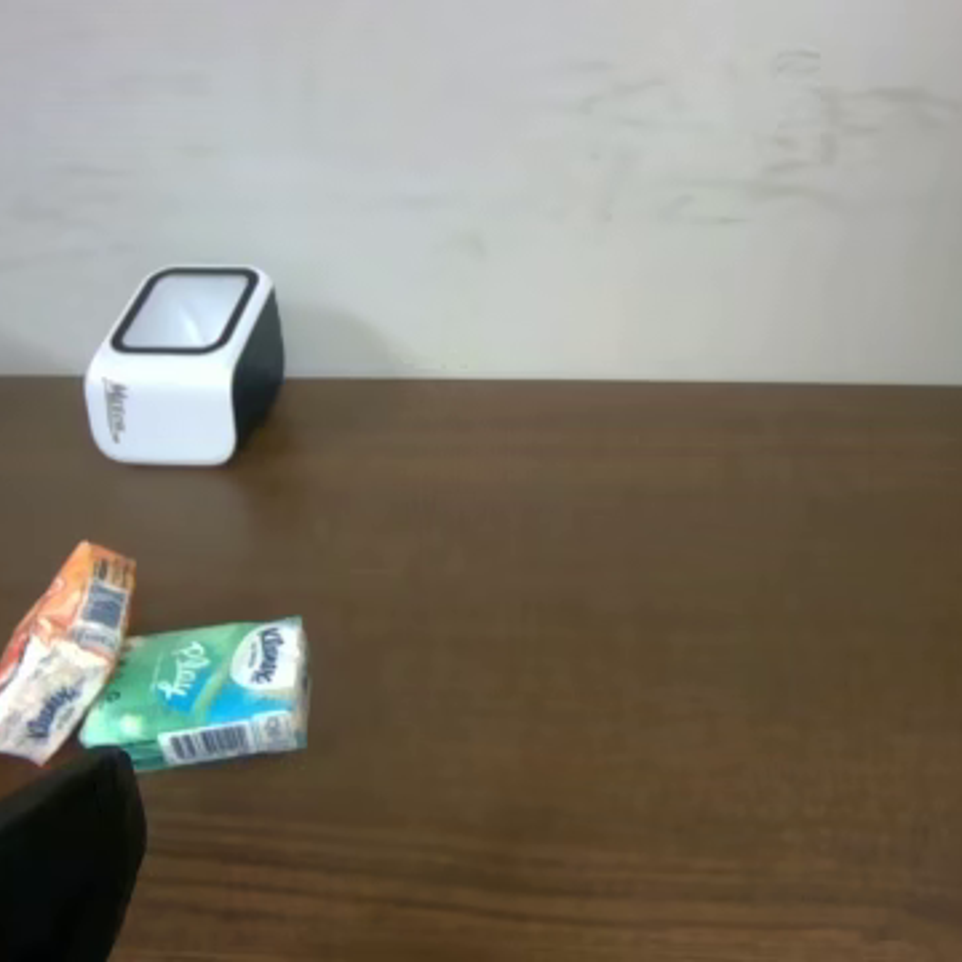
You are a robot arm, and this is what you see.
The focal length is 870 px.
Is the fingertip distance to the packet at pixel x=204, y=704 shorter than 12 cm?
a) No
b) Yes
a
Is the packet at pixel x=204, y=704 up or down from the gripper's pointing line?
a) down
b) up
a
